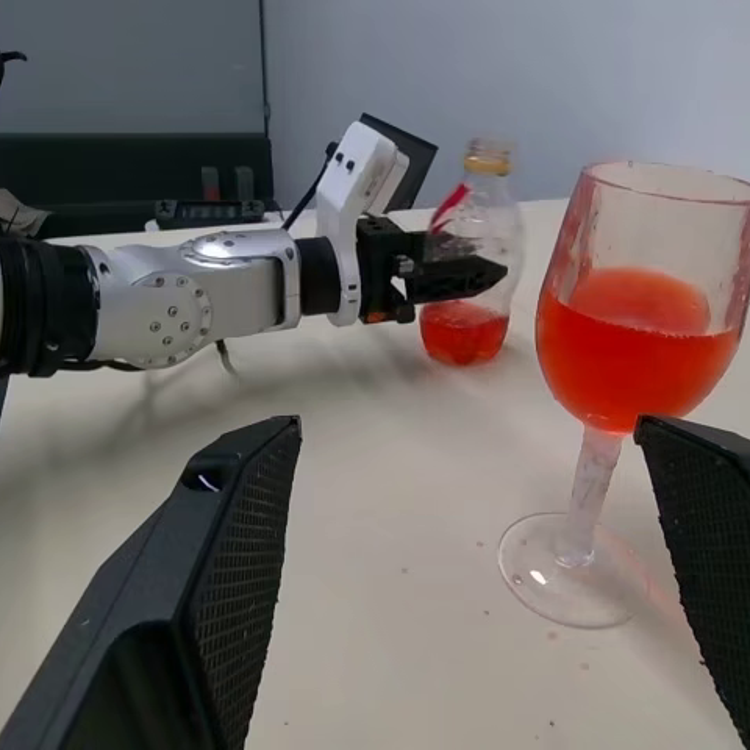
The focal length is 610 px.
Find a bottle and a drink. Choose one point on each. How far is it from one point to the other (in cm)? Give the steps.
Bottle: pixel (478, 219), depth ≈ 39.1 cm
Drink: pixel (627, 352), depth ≈ 19.1 cm
Difference across the image ≈ 9.6 cm
Depth difference = 39.1 - 19.1 = 20.0 cm
Total distance = √(difference across the image² + depth difference²) = √(9.6² + 20.0²) = 22.2 cm
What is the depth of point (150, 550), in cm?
6.5
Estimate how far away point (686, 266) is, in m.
0.179
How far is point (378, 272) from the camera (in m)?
0.387
